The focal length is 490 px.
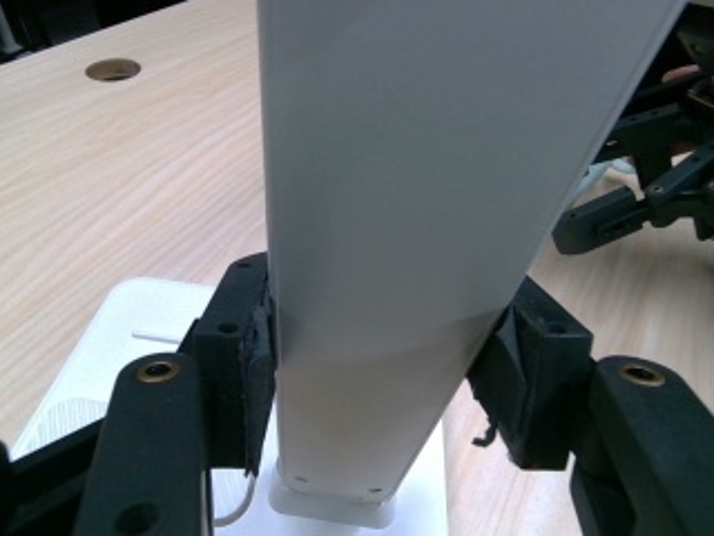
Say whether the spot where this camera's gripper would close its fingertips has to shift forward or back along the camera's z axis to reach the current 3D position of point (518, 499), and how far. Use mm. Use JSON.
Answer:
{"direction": "forward", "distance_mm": 94}

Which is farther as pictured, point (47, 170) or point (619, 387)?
point (47, 170)

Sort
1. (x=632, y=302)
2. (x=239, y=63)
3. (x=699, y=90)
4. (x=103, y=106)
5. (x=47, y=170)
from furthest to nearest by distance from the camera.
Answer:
(x=239, y=63)
(x=103, y=106)
(x=47, y=170)
(x=632, y=302)
(x=699, y=90)

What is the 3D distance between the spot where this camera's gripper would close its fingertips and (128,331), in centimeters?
17.3

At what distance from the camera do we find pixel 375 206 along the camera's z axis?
0.222 feet

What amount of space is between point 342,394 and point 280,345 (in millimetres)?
22

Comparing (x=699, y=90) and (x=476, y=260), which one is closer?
(x=476, y=260)

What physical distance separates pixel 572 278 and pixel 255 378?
272 mm

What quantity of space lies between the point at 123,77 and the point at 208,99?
0.089m

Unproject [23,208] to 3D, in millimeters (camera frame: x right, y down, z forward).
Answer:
(-213, -38, 295)

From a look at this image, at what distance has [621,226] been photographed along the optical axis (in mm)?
240

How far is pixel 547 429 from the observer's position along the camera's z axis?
0.081 meters

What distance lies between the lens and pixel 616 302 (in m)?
0.296

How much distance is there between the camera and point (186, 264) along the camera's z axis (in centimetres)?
27.9

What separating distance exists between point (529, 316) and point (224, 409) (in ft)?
0.173

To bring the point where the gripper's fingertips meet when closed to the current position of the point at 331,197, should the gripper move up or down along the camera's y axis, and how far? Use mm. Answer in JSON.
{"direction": "up", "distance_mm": 17}

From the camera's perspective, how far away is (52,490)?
6.3cm

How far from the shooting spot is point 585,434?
0.253 feet

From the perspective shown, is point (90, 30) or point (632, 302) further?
point (90, 30)

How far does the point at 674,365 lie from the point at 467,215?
25.9 centimetres

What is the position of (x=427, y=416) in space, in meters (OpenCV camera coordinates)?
(0.016, 0.035, 0.114)

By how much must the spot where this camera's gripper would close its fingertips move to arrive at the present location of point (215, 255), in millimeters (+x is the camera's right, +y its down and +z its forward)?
(-88, -15, 172)

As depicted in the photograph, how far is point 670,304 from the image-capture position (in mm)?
300

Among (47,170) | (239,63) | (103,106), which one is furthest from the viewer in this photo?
(239,63)

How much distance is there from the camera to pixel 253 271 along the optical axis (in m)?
0.095

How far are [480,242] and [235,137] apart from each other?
342 millimetres

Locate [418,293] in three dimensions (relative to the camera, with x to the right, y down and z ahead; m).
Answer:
(0.010, 0.004, 0.080)
